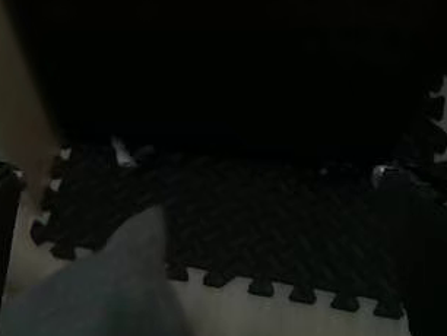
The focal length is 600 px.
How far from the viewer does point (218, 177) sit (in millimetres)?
887

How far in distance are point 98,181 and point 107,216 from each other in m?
0.055

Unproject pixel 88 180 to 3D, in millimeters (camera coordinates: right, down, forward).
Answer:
(-196, 18, 859)

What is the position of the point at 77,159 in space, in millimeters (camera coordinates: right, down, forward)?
(-215, -12, 871)

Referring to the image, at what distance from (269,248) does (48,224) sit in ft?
1.014

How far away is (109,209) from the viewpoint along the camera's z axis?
845 mm

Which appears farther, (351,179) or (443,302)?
(351,179)

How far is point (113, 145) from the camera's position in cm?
86.3

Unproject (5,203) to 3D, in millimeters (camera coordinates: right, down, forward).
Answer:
(-37, 6, 98)

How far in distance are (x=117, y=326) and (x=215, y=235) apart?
22.00 inches

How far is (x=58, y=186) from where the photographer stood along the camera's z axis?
0.853 meters

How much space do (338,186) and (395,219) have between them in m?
0.791

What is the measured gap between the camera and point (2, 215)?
9.6 cm

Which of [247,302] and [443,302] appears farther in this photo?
[247,302]

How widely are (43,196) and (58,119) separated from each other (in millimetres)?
114

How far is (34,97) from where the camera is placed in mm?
792

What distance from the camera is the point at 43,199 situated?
2.774ft

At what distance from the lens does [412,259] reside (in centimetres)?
10.2

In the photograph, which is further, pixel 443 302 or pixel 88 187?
pixel 88 187

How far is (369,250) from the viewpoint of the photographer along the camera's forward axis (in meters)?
0.856

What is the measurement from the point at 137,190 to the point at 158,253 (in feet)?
1.761
